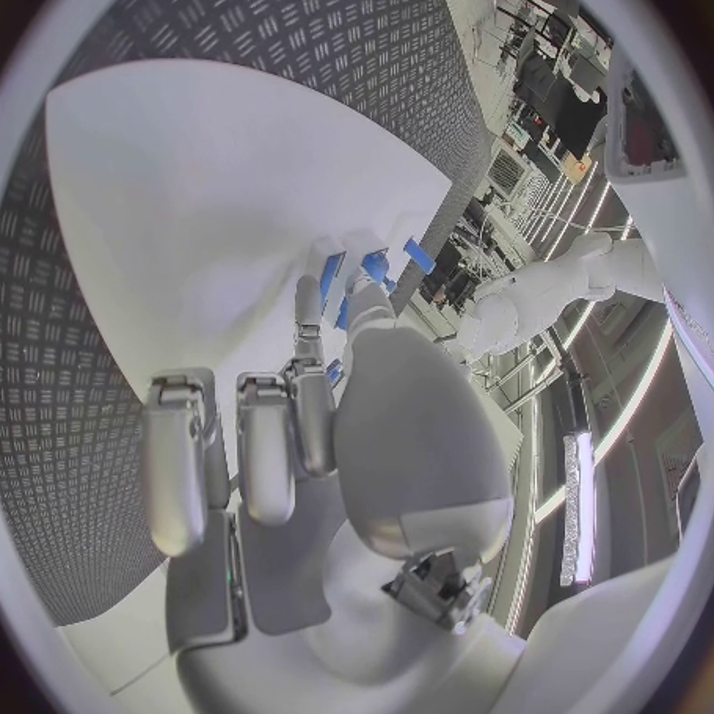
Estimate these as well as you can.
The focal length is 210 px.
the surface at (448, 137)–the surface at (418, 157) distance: 6.4 centimetres
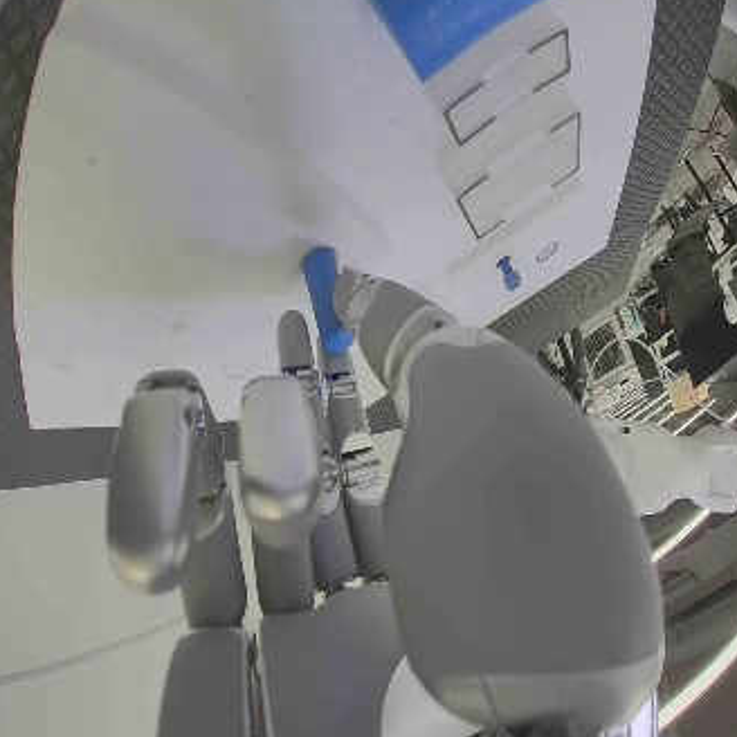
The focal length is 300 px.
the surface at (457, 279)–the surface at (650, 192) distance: 22.5 centimetres
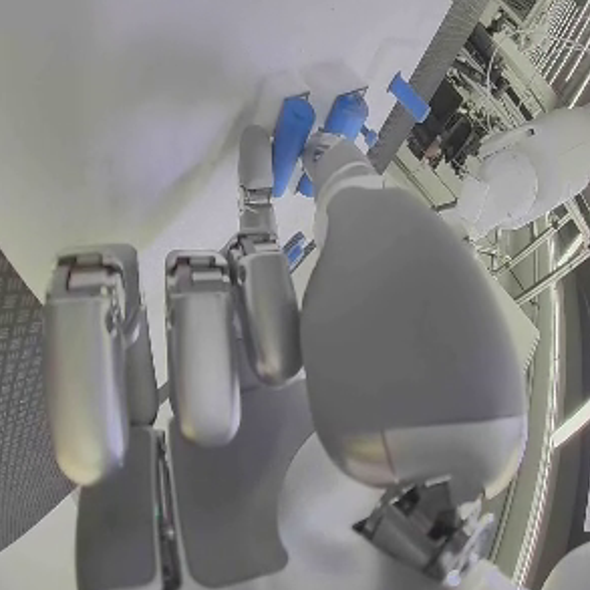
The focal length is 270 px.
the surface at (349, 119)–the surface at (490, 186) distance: 28.6 centimetres
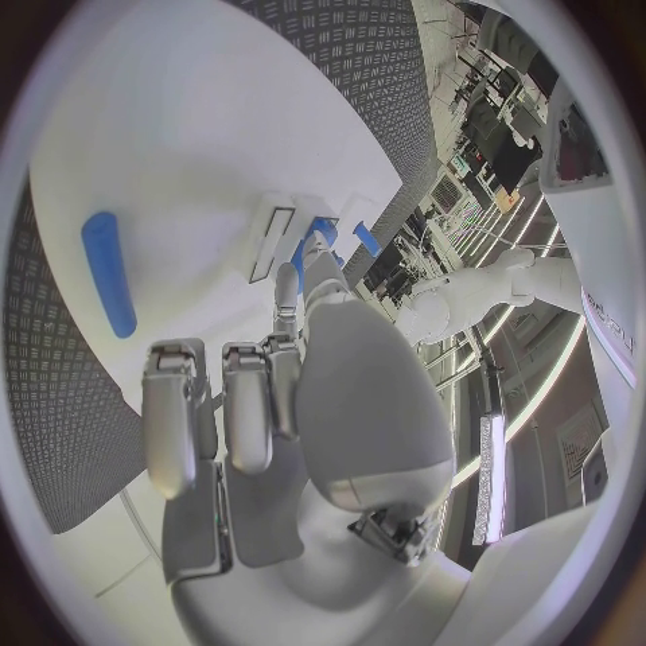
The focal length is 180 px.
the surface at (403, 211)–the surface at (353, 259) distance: 20.4 centimetres
